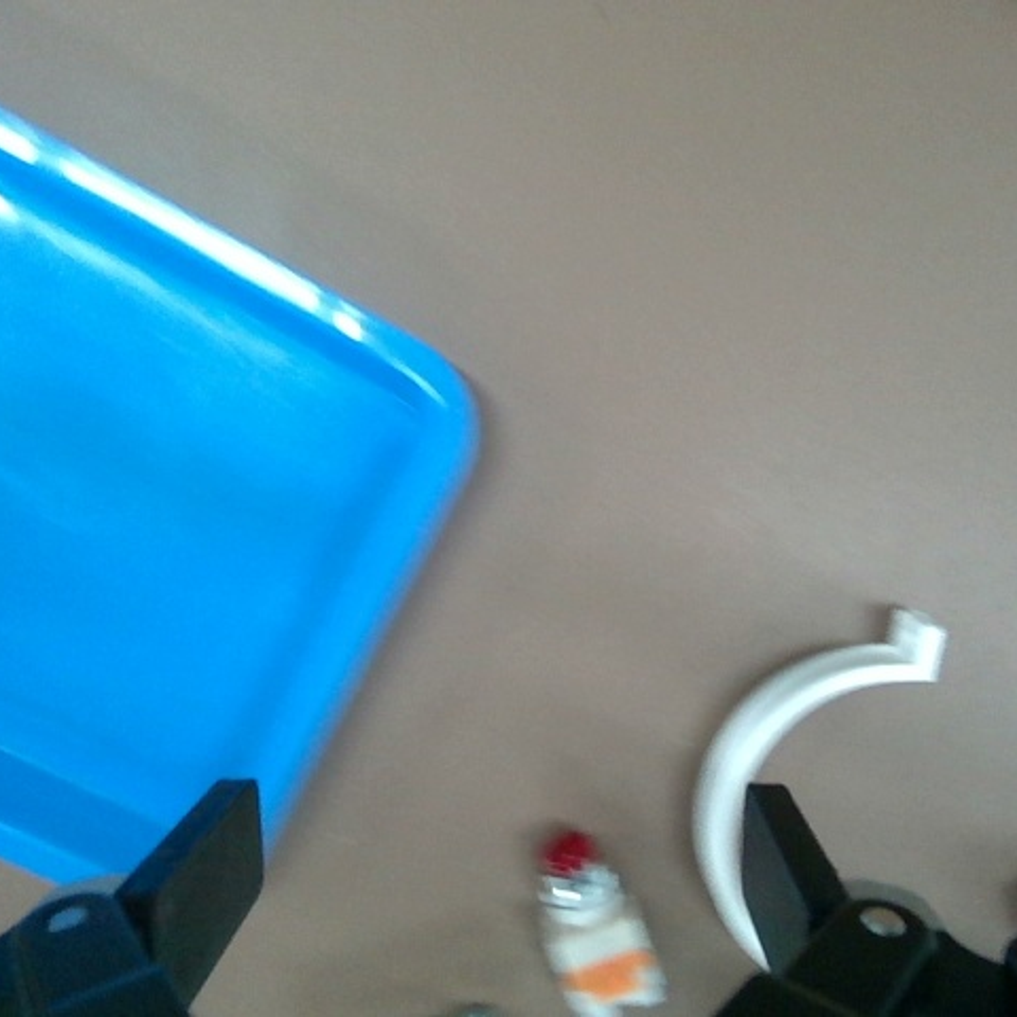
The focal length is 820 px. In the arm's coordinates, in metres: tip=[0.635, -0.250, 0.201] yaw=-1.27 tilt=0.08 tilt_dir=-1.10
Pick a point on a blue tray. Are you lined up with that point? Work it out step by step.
Blue tray: pixel (168, 475)
Spot straight below the gripper: (493, 626)
Gap right in the image ≈ -0.135 m
Gap up in the image ≈ 0.069 m
Image right, in the arm's axes = (cos(yaw), sin(yaw)) = (cos(-1.27), sin(-1.27)) = (0.296, -0.955)
Image up, in the arm's axes = (-sin(yaw), cos(yaw)) = (0.955, 0.296)
Move = gap right · image right + gap up · image up = -0.135 · (0.296, -0.955) + 0.069 · (0.955, 0.296) = (0.026, 0.149) m
Goal = tip + move = (0.635, -0.250) + (0.026, 0.149) = (0.661, -0.101) m
Length of the move = √(0.026² + 0.149²) = 0.151 m
Lined up (within 0.02 m)? 0.151 ≥ 0.02, so no
